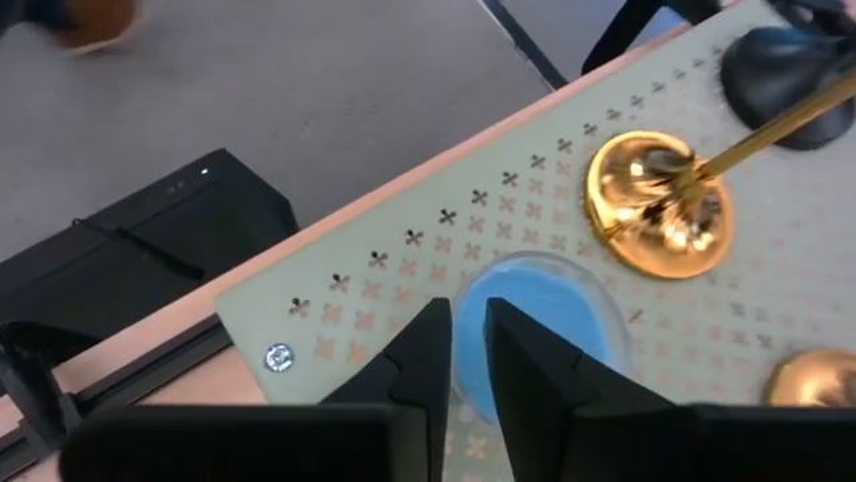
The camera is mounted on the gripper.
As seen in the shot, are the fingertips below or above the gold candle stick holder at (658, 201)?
In the shot, the fingertips are below the gold candle stick holder at (658, 201).
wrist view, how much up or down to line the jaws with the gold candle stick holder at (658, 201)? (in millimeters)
The gold candle stick holder at (658, 201) is 13 mm up.
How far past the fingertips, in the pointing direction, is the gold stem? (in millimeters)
Roughly 31 mm.
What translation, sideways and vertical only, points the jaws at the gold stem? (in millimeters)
101 mm to the right and 53 mm up, roughly.
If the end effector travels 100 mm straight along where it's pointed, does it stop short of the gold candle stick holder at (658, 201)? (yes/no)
No
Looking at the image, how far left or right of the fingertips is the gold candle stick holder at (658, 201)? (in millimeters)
Something like 82 mm to the right.
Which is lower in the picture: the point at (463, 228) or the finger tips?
In the picture, the finger tips appear lower than the point at (463, 228).
